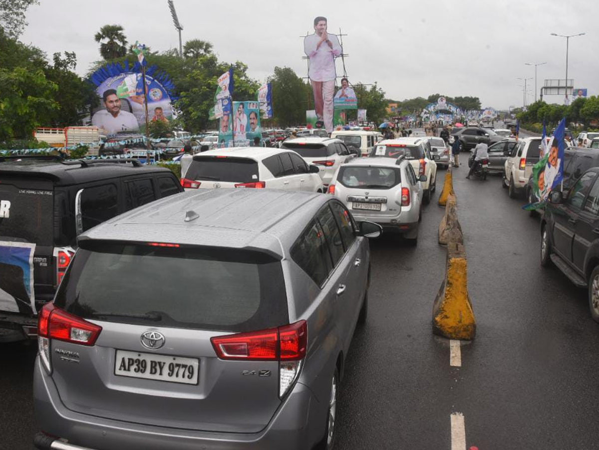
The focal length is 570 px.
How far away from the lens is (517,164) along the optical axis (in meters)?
16.9

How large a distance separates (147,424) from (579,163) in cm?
1001

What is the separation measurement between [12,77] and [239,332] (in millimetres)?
13699

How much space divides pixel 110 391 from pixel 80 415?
0.24 metres

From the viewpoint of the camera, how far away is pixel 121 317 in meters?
3.11

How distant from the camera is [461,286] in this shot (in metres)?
6.10

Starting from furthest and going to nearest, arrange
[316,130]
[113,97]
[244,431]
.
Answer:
[113,97]
[316,130]
[244,431]

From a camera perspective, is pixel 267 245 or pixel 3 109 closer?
pixel 267 245

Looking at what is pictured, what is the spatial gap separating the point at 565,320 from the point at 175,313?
17.3 feet

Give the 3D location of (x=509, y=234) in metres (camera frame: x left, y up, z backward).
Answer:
(-4.46, -0.20, -12.11)

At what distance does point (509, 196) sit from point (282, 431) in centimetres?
1676

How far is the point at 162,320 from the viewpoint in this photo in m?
3.05

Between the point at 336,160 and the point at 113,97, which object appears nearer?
the point at 336,160

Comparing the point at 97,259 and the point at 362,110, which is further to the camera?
the point at 362,110

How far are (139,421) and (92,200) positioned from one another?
8.77 ft

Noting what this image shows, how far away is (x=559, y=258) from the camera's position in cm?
816

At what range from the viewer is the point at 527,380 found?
507cm

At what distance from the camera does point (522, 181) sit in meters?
16.7

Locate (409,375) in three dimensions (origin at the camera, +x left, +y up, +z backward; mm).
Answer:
(-994, -1366, -5184)

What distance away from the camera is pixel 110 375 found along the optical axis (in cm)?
308

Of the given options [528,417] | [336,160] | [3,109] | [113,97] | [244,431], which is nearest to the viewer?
[244,431]

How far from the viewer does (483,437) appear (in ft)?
13.6

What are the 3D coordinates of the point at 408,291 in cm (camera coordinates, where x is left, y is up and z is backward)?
(-150, -92, -791)
